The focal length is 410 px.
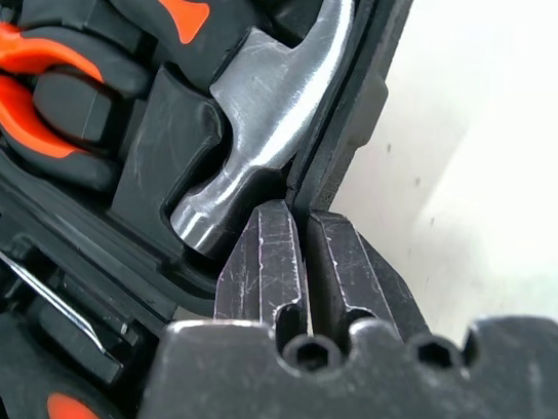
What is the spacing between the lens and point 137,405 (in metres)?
0.130

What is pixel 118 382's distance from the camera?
12.8 cm

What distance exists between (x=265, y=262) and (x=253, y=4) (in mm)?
76

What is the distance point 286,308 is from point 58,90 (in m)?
0.150

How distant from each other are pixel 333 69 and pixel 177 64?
0.183 feet

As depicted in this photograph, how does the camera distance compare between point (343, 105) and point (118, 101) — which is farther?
point (118, 101)

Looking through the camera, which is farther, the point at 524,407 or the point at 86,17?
the point at 86,17

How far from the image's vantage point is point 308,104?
100 mm

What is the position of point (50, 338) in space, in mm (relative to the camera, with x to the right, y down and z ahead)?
(-79, 44, 138)

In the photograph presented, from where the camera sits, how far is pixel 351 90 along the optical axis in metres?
0.097

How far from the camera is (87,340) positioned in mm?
134

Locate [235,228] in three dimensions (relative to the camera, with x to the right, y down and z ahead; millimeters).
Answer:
(-12, 5, 113)

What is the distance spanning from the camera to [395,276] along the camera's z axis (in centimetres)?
7.3

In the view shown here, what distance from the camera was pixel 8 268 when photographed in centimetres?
15.2

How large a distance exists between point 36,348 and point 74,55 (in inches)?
4.25

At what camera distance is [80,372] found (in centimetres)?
13.2

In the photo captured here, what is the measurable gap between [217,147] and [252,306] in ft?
0.219

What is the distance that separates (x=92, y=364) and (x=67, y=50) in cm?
11.6

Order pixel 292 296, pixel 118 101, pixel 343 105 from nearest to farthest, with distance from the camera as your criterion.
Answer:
pixel 292 296 → pixel 343 105 → pixel 118 101

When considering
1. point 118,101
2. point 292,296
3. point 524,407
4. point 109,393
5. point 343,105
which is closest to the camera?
point 524,407

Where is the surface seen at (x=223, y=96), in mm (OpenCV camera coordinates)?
(-16, -32, 113)

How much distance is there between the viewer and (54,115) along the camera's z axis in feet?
0.538

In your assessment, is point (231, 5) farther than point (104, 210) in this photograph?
No
